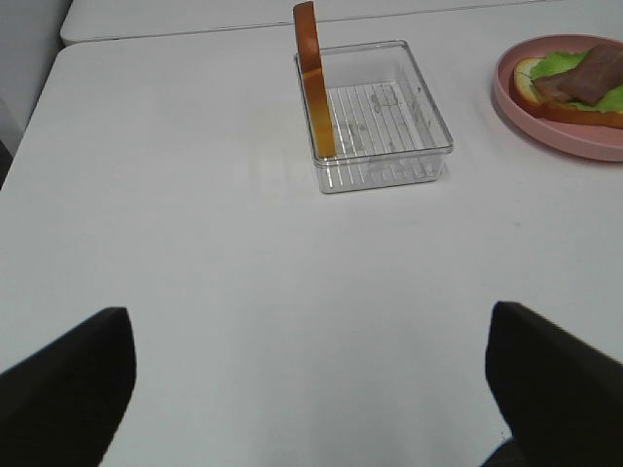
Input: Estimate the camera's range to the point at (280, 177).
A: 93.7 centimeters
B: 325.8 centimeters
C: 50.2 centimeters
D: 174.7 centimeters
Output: C
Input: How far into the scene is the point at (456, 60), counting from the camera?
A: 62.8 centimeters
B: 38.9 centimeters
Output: A
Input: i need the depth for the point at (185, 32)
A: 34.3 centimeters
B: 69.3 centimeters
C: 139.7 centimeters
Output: B
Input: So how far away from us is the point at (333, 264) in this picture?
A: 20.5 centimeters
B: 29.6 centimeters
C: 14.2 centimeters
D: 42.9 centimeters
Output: D
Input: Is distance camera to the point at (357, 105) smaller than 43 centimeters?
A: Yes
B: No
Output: B
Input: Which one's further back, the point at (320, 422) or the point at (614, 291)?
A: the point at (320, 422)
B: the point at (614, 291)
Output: B
